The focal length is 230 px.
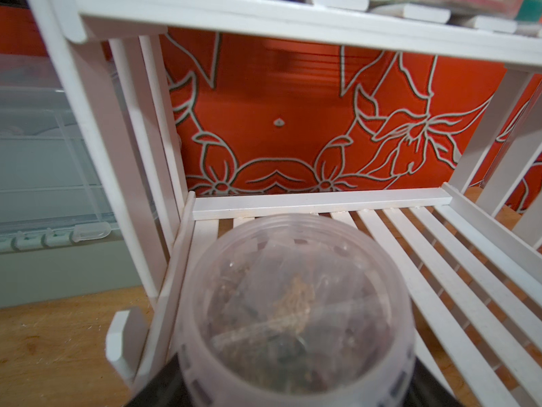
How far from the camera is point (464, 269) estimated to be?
16.6 centimetres

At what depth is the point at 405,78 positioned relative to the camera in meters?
0.402

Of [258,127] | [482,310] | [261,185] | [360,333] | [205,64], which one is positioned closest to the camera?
[360,333]

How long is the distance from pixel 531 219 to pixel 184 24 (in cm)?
26.8

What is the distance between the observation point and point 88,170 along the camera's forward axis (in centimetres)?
21.1

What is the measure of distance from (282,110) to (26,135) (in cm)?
32.8

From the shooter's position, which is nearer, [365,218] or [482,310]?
[482,310]

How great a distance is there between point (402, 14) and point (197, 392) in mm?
126

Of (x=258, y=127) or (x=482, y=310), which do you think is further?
(x=258, y=127)

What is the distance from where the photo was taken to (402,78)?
0.402 meters

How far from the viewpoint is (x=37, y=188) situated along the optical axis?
0.689 feet

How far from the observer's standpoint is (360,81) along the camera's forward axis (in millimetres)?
401

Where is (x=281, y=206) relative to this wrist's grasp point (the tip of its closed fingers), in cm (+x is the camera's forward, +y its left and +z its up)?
(11.7, -0.2, 4.6)

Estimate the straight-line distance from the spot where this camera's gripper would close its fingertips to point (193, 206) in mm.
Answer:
146

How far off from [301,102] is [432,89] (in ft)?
0.870

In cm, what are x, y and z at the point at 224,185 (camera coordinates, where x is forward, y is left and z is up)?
(48.8, 9.5, 3.6)

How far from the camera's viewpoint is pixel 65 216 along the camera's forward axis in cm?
22.5

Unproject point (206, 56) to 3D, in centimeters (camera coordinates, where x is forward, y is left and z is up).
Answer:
(36.1, 9.9, 21.6)

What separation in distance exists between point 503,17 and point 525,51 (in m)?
0.015

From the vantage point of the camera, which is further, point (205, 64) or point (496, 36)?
point (205, 64)

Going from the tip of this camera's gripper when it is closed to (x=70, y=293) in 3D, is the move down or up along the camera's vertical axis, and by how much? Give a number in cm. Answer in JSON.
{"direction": "down", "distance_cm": 4.7}

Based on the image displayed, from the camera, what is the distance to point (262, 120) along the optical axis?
0.424 metres

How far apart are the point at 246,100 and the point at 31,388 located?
1.332 ft

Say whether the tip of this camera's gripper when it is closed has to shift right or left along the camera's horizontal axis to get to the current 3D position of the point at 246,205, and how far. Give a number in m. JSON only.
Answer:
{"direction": "left", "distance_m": 0.031}

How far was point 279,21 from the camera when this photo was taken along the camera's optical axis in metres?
0.071

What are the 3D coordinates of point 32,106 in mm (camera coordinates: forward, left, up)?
(187, 178, 68)

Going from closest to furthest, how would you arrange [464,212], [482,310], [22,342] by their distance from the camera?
[482,310], [464,212], [22,342]
